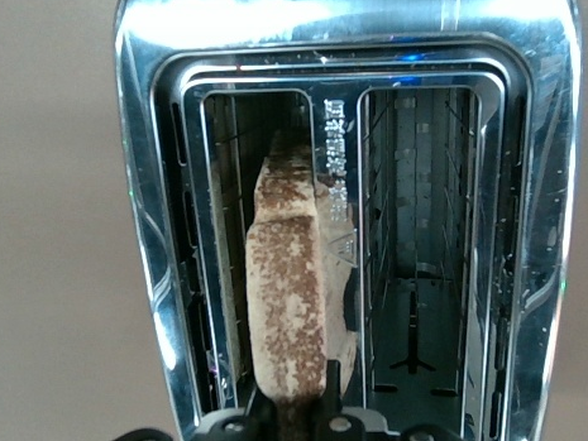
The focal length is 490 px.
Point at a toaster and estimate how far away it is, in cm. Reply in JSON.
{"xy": [398, 30], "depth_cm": 14.1}
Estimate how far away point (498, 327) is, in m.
0.167
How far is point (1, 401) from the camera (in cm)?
47.3
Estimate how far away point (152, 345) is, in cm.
42.2
